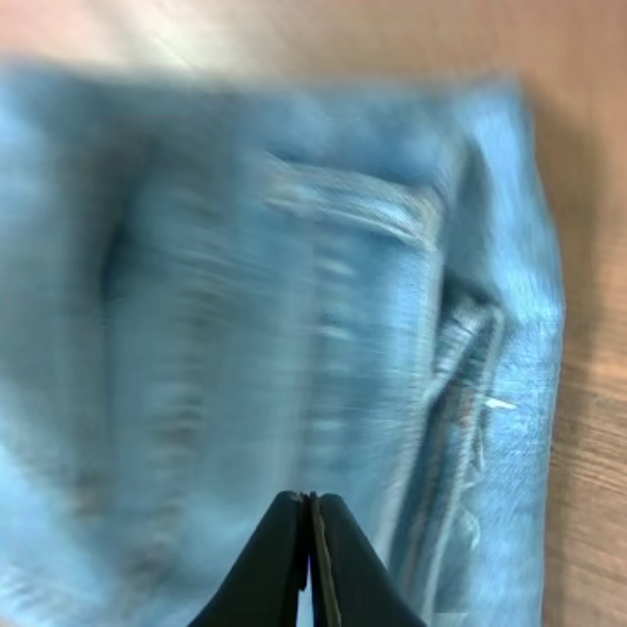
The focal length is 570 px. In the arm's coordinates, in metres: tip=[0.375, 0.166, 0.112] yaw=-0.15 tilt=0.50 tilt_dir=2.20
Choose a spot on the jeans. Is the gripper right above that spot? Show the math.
Jeans: at (262, 314)
Spot straight below the gripper: (422, 391)
Gap right in the image ≈ -0.064 m
Gap up in the image ≈ 0.024 m
Image right, in the arm's axes = (cos(yaw), sin(yaw)) = (cos(-0.15), sin(-0.15)) = (0.989, -0.149)
Image up, in the arm's axes = (-sin(yaw), cos(yaw)) = (0.149, 0.989)
Move = gap right · image right + gap up · image up = -0.064 · (0.989, -0.149) + 0.024 · (0.149, 0.989) = (-0.060, 0.033) m
New position = tip + move = (0.375, 0.166) + (-0.060, 0.033) = (0.315, 0.199) m
Length of the move = √((-0.060)² + 0.033²) = 0.068 m
Lined up (within 0.02 m)? 0.068 ≥ 0.02, so no
